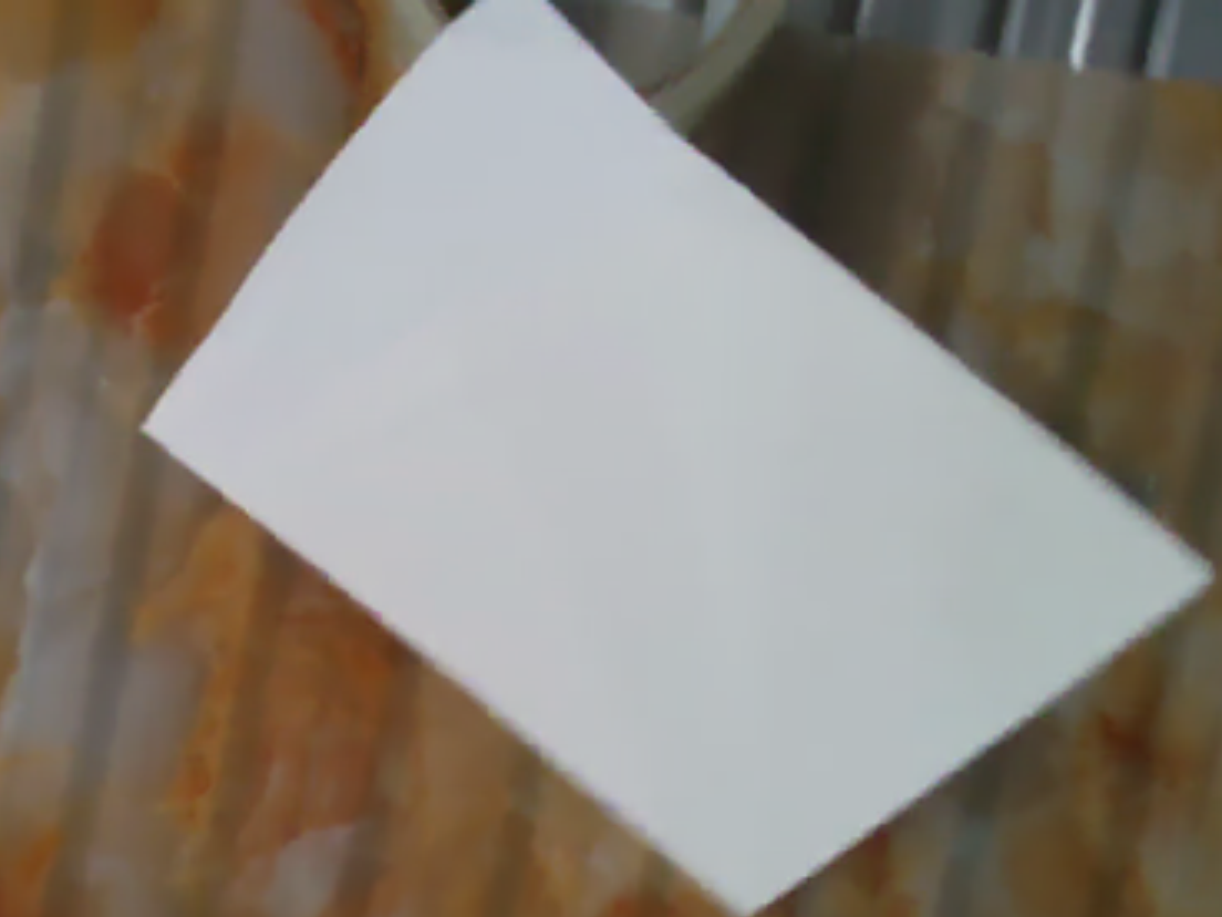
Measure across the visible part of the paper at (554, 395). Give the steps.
Real size ≈ 20.5 cm
Opposite edges: (313, 191), (977, 753)
Size in pixels = √((977 - 313)² + (753 - 191)²) = 870 px
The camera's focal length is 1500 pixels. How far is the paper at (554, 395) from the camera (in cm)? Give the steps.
Depth = focal length × real size / size in pixels = 1500 × 20.5 / 870 = 35.3 cm
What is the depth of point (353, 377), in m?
0.38
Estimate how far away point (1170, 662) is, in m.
0.40
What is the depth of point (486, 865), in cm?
40.9
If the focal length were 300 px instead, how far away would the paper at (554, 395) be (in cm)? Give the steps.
Depth = focal length × real size / size in pixels = 300 × 20.5 / 870 = 7.1 cm
